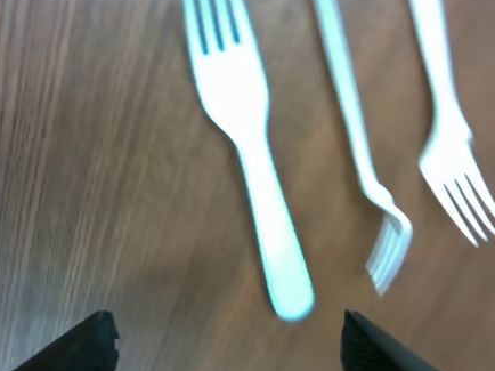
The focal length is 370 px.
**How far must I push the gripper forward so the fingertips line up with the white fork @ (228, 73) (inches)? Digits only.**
3.0

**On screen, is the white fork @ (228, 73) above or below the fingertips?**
above

